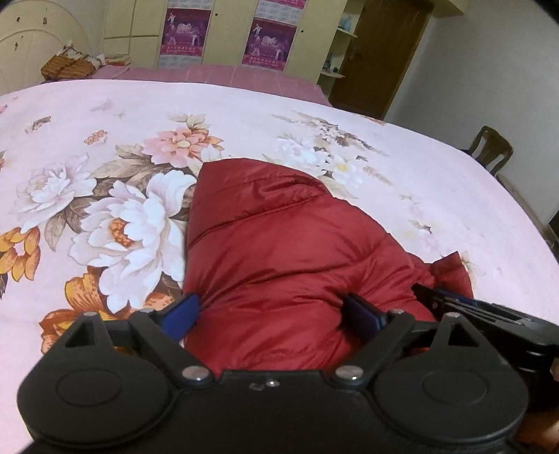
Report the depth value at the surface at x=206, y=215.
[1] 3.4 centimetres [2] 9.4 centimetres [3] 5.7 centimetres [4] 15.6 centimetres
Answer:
[4] 15.6 centimetres
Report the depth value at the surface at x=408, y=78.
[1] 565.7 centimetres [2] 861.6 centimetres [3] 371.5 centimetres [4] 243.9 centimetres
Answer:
[4] 243.9 centimetres
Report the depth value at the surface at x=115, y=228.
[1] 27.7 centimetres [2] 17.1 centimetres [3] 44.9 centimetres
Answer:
[2] 17.1 centimetres
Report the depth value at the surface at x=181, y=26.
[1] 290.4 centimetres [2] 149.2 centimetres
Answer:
[2] 149.2 centimetres
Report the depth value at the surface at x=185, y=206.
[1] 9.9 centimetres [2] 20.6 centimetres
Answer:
[2] 20.6 centimetres
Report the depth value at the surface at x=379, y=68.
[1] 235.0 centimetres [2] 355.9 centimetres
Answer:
[1] 235.0 centimetres
